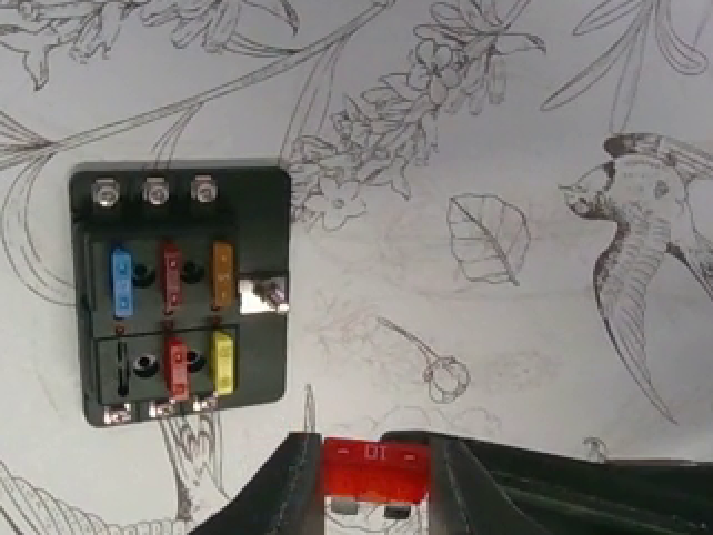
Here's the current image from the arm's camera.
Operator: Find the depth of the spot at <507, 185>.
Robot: 0.338 m
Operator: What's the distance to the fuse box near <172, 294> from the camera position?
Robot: 0.265 m
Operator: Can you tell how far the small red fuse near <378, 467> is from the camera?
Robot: 0.146 m
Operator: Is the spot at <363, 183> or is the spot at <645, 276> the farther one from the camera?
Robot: the spot at <645, 276>
